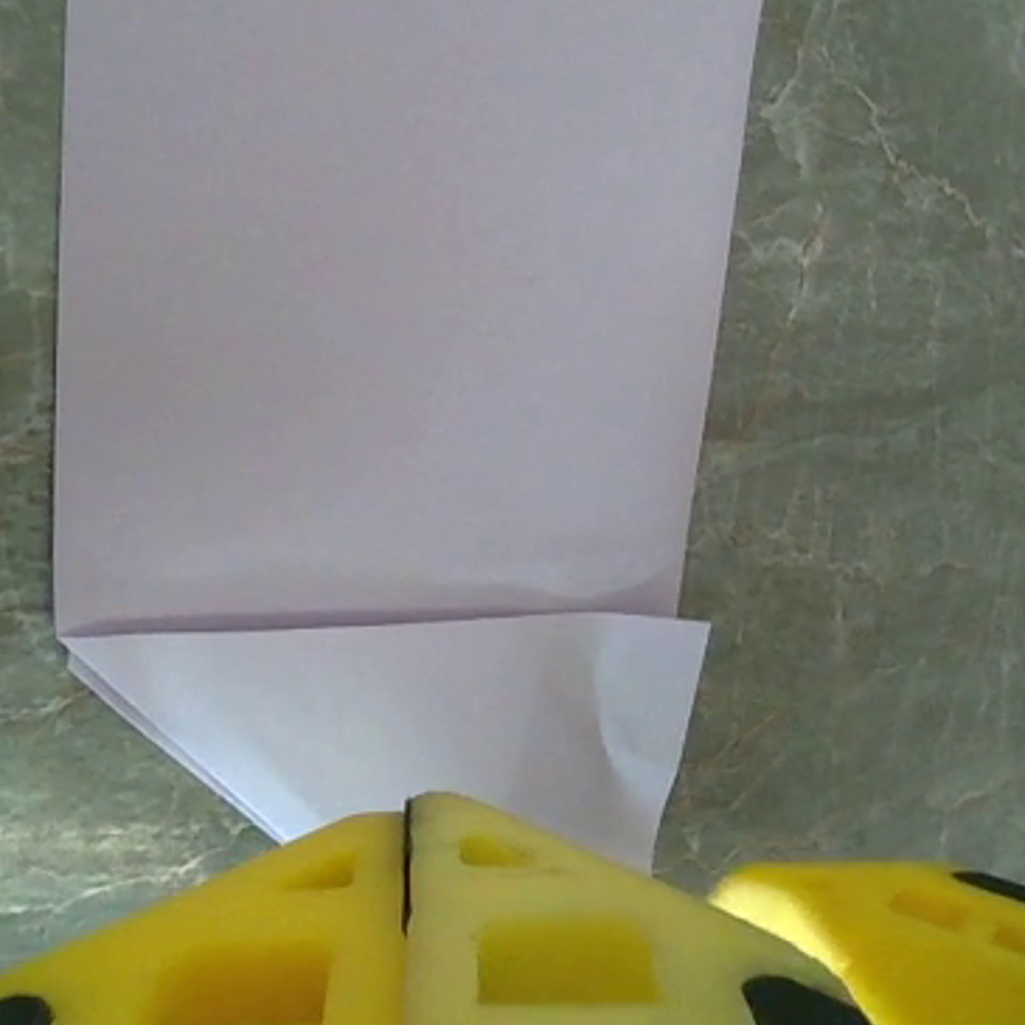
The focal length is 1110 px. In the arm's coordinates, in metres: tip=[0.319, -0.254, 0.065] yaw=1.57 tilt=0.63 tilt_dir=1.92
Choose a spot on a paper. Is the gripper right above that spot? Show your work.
Paper: at (411, 68)
Spot straight below the gripper: (189, 649)
Gap right in the image ≈ 0.033 m
Gap up in the image ≈ 0.068 m
Image right, in the arm's axes = (cos(yaw), sin(yaw)) = (cos(1.57), sin(1.57)) = (0.001, 1.000)
Image up, in the arm's axes = (-sin(yaw), cos(yaw)) = (-1.000, 0.001)
Move = gap right × image right + gap up × image up = 0.033 × (0.001, 1.000) + 0.068 × (-1.000, 0.001) = (-0.068, 0.033) m
New position = tip + move = (0.319, -0.254) + (-0.068, 0.033) = (0.251, -0.221) m
Length of the move = √((-0.068)² + 0.033²) = 0.076 m
Lined up (within 0.02 m)? 0.076 ≥ 0.02, so no
